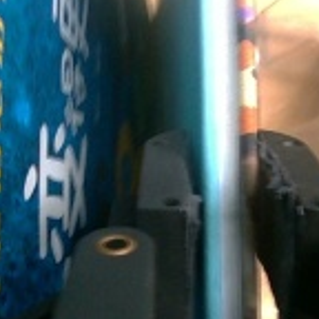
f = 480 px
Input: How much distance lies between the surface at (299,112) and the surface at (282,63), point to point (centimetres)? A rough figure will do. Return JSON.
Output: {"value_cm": 4}
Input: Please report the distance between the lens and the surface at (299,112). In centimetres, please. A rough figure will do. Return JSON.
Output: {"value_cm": 38}
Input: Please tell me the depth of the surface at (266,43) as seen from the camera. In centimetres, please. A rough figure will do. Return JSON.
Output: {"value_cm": 38}
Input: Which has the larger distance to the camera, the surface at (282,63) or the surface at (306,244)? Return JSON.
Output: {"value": "surface at (282,63)"}
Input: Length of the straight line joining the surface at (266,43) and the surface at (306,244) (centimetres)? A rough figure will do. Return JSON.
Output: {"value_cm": 32}
